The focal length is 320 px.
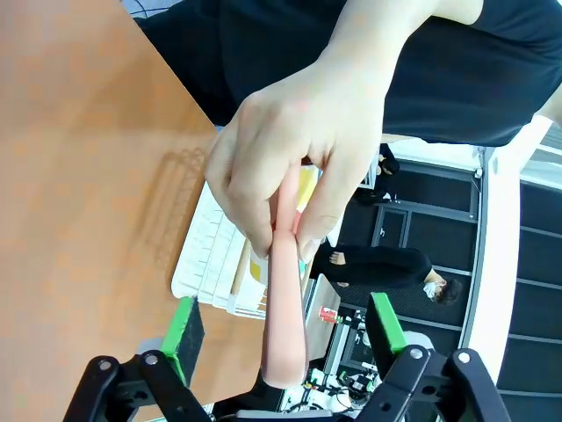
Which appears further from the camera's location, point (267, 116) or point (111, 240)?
point (111, 240)

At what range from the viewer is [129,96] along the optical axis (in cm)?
38.0

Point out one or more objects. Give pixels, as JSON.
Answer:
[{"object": "handle", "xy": [285, 300]}]

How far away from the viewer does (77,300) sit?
351 millimetres

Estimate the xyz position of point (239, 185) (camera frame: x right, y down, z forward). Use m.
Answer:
(-0.025, -0.018, 0.189)

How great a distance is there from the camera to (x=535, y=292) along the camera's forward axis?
12.573 ft

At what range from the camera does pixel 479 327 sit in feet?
12.738

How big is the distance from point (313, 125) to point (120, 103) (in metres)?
0.310

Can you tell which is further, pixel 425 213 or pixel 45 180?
pixel 425 213

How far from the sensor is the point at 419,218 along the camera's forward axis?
5012 mm

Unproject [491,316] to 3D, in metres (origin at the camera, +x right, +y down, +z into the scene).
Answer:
(3.157, 1.501, 3.884)

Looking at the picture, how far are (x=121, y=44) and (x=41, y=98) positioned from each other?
0.449 feet

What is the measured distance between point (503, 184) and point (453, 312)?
2.295 metres

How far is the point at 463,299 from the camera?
4178 mm

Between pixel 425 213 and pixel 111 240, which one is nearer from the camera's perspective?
pixel 111 240

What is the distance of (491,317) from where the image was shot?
3873 mm

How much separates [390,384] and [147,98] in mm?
456

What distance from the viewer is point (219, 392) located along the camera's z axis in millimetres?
786
